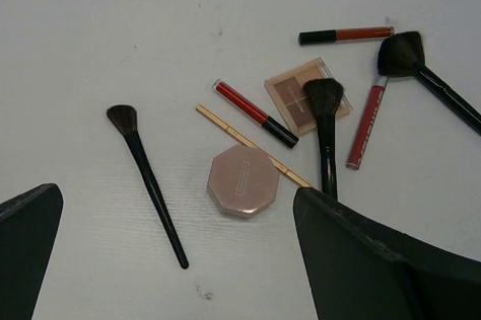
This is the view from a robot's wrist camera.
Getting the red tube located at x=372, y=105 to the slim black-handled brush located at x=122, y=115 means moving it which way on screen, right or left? left
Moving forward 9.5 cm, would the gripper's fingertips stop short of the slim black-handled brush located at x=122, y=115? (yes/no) yes
